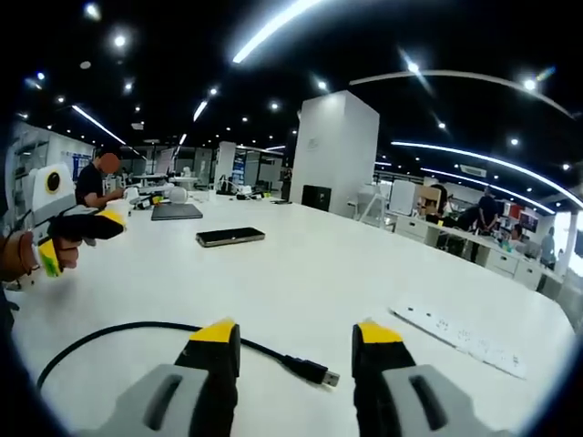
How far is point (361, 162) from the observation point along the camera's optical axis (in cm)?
287.1

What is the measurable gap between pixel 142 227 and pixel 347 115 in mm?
2940

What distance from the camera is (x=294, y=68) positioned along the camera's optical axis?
222.2 cm

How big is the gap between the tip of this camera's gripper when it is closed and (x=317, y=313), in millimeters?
116

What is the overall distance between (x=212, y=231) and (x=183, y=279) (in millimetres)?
217

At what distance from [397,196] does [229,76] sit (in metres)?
3.410

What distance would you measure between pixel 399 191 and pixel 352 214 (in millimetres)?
1065

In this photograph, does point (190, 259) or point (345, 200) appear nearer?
point (190, 259)

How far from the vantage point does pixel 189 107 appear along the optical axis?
3.563m

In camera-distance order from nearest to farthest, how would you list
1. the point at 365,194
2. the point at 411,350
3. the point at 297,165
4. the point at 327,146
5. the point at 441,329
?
the point at 411,350, the point at 441,329, the point at 365,194, the point at 327,146, the point at 297,165

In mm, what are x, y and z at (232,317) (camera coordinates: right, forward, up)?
(-71, 201, -99)

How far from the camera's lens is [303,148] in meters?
3.073

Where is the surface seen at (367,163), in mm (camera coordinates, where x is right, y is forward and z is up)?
(1270, 2970, 1190)

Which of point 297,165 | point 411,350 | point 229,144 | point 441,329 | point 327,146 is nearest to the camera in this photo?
point 411,350

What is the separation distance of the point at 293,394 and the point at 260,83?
397.5cm

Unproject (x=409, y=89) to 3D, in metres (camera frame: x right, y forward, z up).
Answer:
(1.920, 2.065, 2.373)

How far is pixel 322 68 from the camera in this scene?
2.132m

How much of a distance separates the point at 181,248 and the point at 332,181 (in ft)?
8.390

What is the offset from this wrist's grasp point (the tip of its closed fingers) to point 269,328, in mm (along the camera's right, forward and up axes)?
(-38, 67, -51)

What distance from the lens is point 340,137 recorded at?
8.120ft

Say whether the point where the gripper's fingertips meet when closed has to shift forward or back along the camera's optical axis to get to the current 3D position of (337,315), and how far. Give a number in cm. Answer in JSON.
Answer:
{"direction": "forward", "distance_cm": 10.2}

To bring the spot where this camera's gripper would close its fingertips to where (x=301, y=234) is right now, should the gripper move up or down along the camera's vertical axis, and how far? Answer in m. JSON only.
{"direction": "up", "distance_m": 0.050}

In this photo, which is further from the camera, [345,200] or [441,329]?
[345,200]

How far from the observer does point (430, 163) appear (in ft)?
15.102

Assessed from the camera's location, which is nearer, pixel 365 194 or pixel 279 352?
pixel 279 352

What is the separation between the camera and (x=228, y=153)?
18.048ft

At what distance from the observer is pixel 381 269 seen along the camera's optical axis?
397 mm
